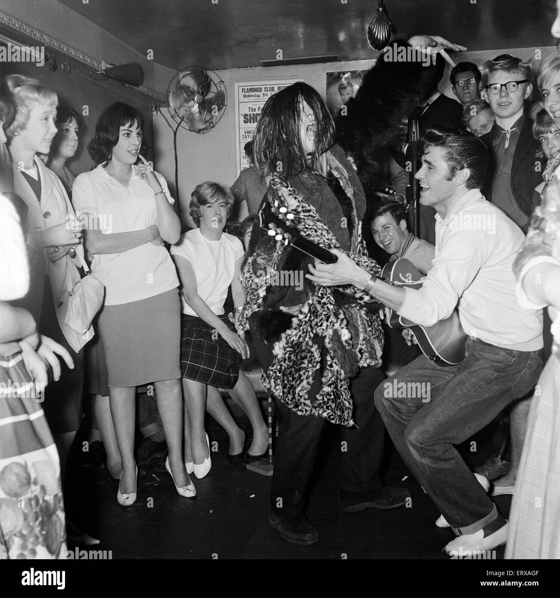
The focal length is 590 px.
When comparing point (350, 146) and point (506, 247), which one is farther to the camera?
point (350, 146)

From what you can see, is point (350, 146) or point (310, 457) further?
point (350, 146)

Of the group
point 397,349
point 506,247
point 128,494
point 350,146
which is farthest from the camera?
point 350,146

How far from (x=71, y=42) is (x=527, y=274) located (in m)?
3.48

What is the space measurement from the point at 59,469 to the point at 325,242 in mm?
1142

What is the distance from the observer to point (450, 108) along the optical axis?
152 inches

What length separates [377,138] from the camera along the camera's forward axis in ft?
12.9

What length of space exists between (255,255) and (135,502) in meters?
1.35

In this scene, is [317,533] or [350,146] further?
[350,146]

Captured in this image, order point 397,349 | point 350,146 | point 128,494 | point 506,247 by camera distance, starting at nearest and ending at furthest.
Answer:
1. point 506,247
2. point 128,494
3. point 397,349
4. point 350,146

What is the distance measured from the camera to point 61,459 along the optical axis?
7.76ft

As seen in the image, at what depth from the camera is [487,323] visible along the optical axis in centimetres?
205

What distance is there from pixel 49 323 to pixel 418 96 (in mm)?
2691

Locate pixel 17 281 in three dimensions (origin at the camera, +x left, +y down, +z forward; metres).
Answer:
(0.62, -0.04, 1.40)

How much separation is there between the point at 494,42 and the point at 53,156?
143 inches

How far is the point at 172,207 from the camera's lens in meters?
2.84

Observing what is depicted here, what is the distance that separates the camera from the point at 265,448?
3.23m

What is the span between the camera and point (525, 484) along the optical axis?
1.50 m

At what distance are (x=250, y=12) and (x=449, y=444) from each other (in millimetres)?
3086

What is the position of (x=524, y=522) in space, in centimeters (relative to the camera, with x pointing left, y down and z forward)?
(-62, 57, 151)

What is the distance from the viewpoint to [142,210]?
273 centimetres

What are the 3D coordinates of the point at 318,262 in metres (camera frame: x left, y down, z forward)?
(-0.13, -0.13, 2.06)

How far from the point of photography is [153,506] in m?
2.71
